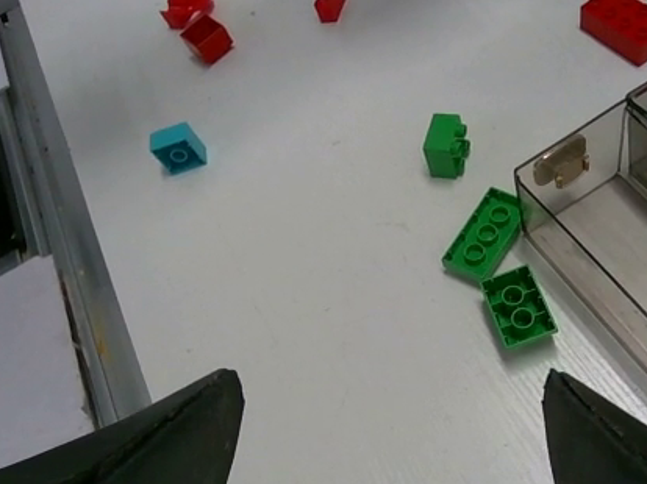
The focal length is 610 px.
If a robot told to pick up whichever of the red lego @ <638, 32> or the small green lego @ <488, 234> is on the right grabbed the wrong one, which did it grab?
The small green lego
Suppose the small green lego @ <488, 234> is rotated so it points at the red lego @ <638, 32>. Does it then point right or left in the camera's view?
Right
